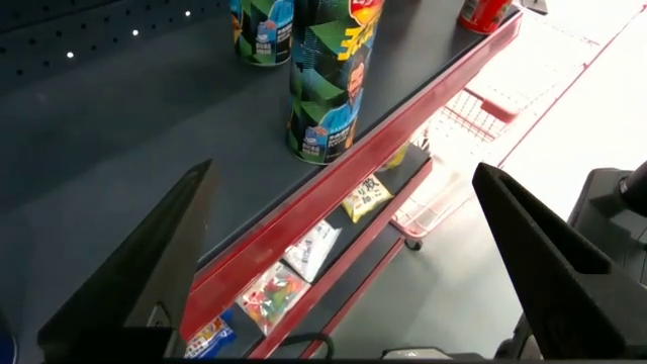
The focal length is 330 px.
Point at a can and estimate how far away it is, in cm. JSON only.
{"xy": [336, 23], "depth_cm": 23.5}
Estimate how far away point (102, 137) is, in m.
0.323
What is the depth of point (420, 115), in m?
0.426
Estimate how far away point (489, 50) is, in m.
0.531
